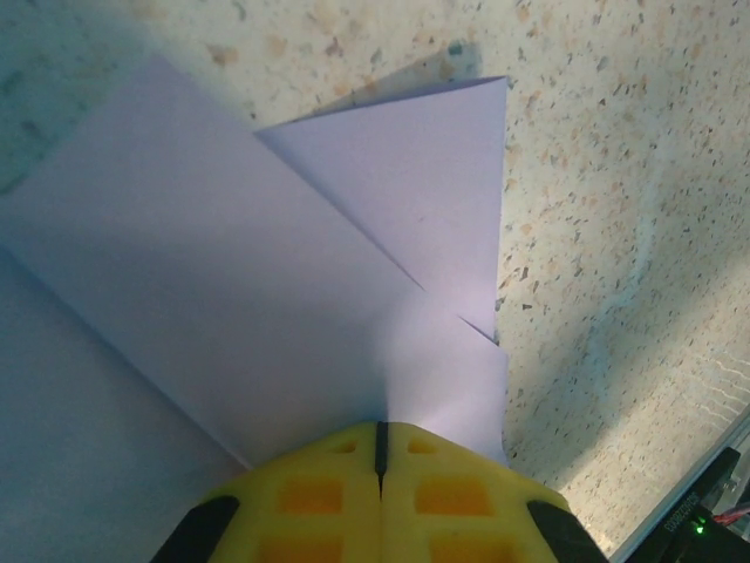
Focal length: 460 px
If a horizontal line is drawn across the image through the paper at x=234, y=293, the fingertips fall below it.
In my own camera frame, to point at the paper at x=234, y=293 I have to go up.
